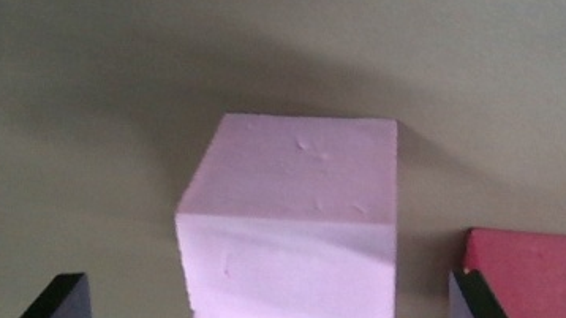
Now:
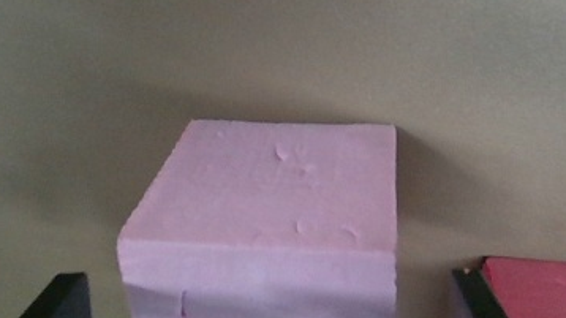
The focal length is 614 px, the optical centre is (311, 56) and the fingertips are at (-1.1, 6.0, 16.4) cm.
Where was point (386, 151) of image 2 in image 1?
[388, 142]
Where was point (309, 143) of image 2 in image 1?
[324, 135]
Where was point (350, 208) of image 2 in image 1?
[359, 189]
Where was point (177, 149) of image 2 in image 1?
[216, 139]
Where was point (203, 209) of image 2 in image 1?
[241, 190]
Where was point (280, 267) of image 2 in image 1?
[304, 236]
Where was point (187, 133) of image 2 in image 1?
[223, 125]
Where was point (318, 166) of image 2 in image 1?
[333, 155]
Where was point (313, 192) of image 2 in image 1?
[329, 176]
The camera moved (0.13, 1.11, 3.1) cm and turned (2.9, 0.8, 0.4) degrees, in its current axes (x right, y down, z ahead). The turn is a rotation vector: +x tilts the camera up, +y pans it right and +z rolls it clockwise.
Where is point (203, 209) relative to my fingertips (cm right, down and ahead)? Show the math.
In image 1: (241, 190)
Lens distortion: small, but the point shifts too little to triangulate reliably
Depth by eye ~ 14.5 cm
Right of the camera = (x - centre x) * depth / focal length = (203 - 311) * 14.5 / 614 = -2.6 cm
Down from the camera = (y - centre y) * depth / focal length = (209 - 56) * 14.5 / 614 = 3.6 cm
Offset = (right, down, depth) - fingertips = (-2.6, 3.6, 14.5) - (-1.1, 6.0, 16.4) = (-1.5, -2.4, -1.9) cm
If I closed now, would that point be between the fingertips? no
